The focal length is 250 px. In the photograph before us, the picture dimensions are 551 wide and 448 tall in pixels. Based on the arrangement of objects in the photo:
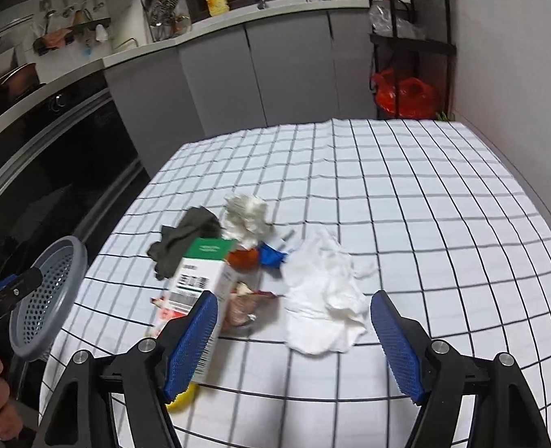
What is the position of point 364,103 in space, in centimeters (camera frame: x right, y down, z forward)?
(39.3, -55.0, 98.7)

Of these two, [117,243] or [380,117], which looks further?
[380,117]

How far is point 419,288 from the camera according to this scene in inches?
7.65

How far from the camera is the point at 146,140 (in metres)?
0.833

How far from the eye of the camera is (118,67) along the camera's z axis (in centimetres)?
62.0

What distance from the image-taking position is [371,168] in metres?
0.345

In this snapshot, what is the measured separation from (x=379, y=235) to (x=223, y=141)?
0.409 meters

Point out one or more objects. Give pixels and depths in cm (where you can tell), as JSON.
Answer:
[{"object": "white wall", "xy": [536, 81]}, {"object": "green-and-white carton", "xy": [199, 280], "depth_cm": 19.0}, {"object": "checked tablecloth", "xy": [434, 211], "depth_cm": 25.8}, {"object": "grey cloth", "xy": [183, 240], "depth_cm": 25.4}, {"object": "white paper towel", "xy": [325, 296], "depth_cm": 20.0}]

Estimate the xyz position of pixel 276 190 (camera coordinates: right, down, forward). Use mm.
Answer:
(1, -48, 348)

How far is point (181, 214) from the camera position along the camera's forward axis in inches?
14.22

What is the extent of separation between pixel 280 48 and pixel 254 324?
1.081 metres

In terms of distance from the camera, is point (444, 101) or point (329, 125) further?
point (444, 101)

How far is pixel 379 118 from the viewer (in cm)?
99.7

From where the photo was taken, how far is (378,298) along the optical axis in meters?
0.102

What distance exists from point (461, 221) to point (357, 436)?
0.830 feet

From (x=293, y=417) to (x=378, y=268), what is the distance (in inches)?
6.11

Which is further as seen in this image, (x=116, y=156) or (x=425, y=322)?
(x=116, y=156)

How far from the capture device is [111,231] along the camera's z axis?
0.679 metres
